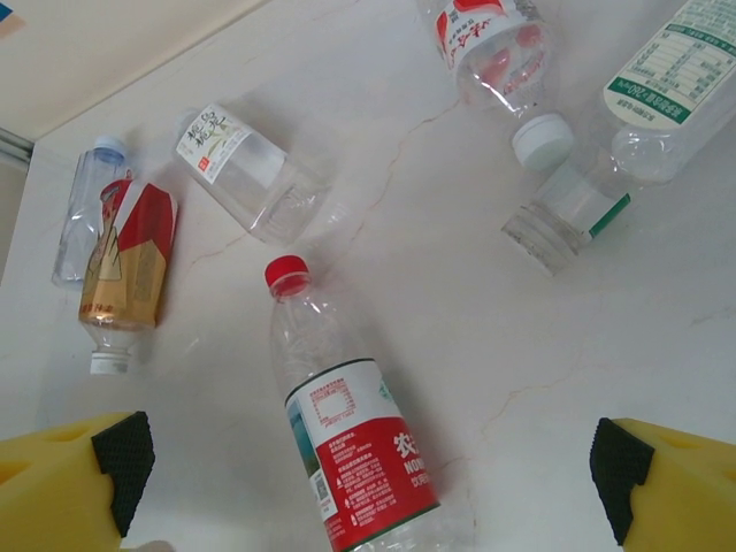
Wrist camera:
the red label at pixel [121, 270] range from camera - 40 centimeters.
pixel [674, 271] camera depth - 24 centimeters.
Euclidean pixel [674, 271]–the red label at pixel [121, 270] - 42 centimeters.
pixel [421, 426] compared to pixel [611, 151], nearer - Pixel [611, 151].
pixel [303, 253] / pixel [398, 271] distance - 9 centimeters.
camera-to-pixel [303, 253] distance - 37 centimeters.
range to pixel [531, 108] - 26 centimeters.
